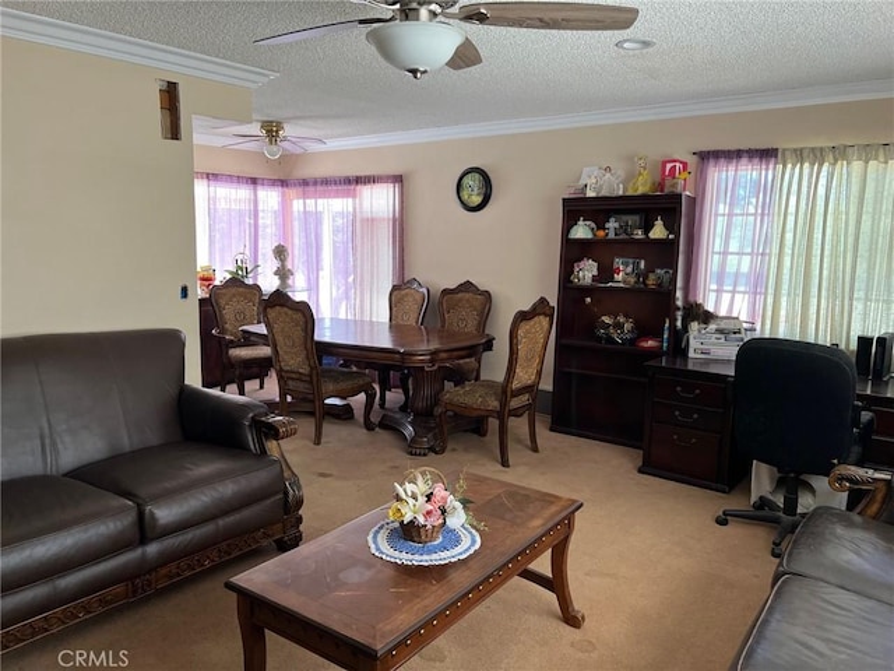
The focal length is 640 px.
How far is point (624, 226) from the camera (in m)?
4.680
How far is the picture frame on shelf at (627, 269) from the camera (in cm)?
473.0
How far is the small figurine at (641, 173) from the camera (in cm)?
448.8
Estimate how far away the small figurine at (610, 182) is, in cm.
466.0
